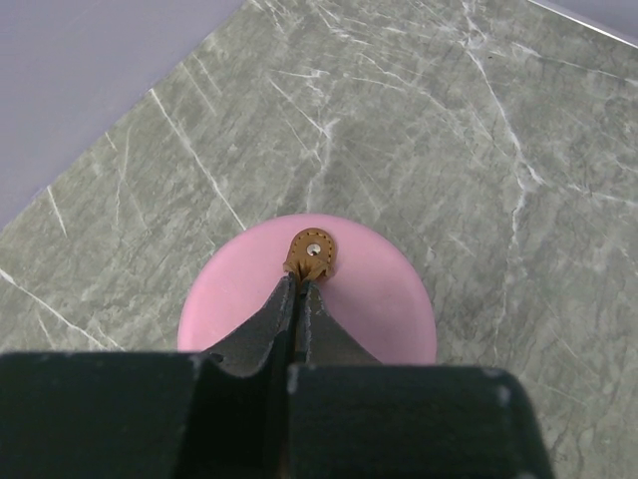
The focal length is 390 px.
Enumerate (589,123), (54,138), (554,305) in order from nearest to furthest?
(554,305) → (589,123) → (54,138)

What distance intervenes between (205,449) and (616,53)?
502mm

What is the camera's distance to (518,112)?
371 mm

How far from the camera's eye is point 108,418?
0.099 ft

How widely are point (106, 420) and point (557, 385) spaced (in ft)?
1.115

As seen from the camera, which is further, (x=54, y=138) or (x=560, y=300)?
(x=54, y=138)

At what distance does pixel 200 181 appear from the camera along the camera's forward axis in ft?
1.262

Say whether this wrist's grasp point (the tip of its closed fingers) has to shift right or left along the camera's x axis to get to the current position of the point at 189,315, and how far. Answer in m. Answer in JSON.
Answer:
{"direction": "left", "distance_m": 0.048}

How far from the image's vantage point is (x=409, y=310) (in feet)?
0.512

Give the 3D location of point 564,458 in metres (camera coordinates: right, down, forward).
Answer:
(0.176, 0.154, 0.275)

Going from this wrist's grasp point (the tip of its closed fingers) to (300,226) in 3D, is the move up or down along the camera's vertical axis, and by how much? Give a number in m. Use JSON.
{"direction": "up", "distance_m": 0.025}

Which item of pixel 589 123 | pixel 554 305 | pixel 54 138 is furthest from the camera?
pixel 54 138

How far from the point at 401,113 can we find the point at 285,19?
184 mm

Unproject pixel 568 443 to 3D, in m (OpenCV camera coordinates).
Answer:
(0.181, 0.145, 0.278)

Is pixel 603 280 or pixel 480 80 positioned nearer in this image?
pixel 603 280

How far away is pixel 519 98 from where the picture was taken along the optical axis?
37.6cm

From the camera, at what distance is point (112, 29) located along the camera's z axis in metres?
0.368

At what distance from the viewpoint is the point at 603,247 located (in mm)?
320

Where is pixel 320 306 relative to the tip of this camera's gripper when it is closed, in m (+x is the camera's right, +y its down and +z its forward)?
(0.007, 0.001, -0.036)

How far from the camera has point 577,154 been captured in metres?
0.350

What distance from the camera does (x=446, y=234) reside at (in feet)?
1.113

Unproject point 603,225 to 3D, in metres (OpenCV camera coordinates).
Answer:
(0.242, -0.014, 0.326)

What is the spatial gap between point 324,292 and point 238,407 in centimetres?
11.4

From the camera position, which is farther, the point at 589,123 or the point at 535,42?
the point at 535,42

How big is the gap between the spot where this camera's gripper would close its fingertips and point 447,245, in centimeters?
22.1

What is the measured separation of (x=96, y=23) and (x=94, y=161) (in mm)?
131

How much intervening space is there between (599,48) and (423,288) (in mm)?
389
